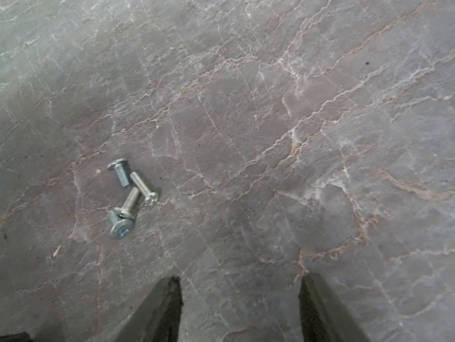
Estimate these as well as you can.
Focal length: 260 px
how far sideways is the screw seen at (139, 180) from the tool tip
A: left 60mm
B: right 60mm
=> A
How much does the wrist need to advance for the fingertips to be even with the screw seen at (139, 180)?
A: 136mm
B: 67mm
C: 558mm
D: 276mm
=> B
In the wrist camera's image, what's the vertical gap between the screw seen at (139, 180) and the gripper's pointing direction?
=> up 2mm
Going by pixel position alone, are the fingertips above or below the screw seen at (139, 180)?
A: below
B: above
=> A
